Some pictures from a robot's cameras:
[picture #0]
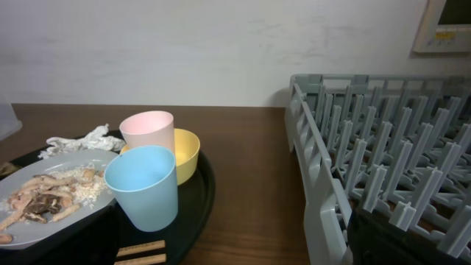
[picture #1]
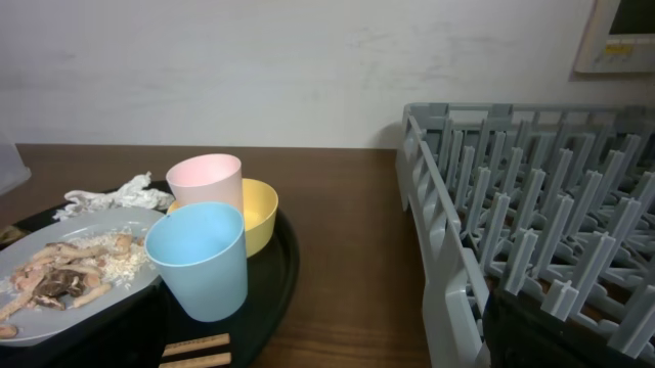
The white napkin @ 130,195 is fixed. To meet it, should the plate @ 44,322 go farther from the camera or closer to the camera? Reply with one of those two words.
Farther
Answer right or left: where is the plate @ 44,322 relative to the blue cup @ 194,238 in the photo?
Left
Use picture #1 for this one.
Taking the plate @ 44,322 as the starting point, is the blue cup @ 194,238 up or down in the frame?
Up
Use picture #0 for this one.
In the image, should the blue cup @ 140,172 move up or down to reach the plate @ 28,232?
Down
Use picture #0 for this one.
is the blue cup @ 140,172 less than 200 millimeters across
Yes
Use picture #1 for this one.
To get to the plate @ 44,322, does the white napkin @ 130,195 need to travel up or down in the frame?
Down
